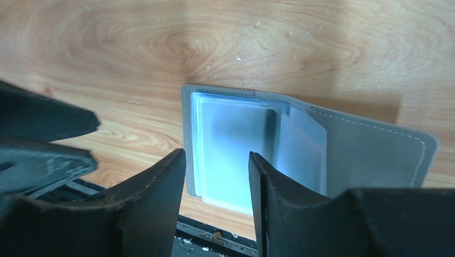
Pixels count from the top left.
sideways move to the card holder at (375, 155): right 0.099 meters
